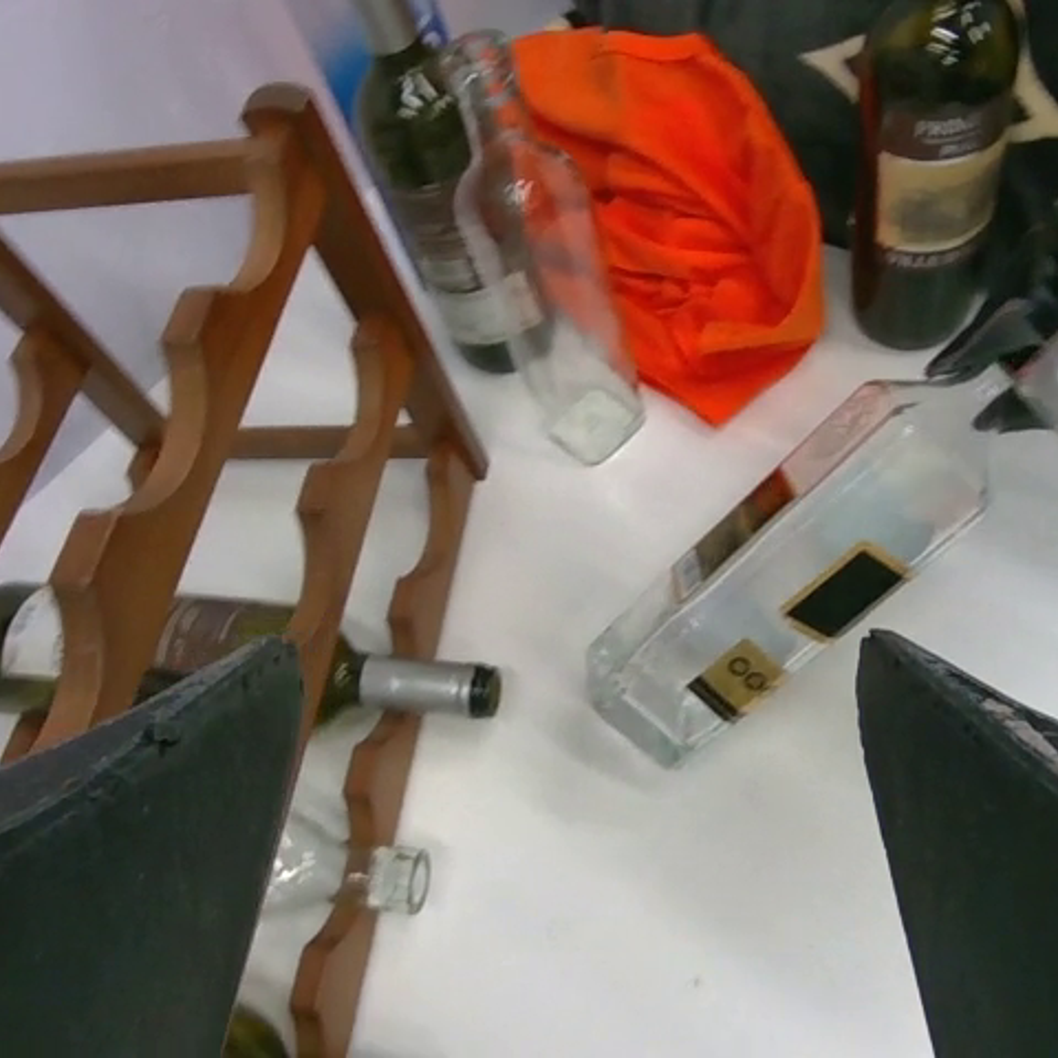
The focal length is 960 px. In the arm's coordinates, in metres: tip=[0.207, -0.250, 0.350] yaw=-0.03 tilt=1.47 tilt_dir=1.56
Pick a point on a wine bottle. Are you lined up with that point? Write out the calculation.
Wine bottle: pixel (940, 60)
Going straight down, the gripper lands at: (742, 980)
Gap right in the picture ≈ 0.140 m
Gap up in the picture ≈ 0.353 m
Picture right, in the arm's axes = (cos(yaw), sin(yaw)) = (cos(-0.03), sin(-0.03)) = (1.000, -0.030)
Picture up, in the arm's axes = (-sin(yaw), cos(yaw)) = (0.030, 1.000)
Move = gap right * picture right + gap up * picture up = 0.140 * (1.000, -0.030) + 0.353 * (0.030, 1.000) = (0.151, 0.349) m
Target = tip + move = (0.207, -0.250) + (0.151, 0.349) = (0.358, 0.099) m
Distance to move = sqrt(0.151^2 + 0.349^2) = 0.380 m
Lined up (within 0.02 m)? 0.380 >= 0.02, so no
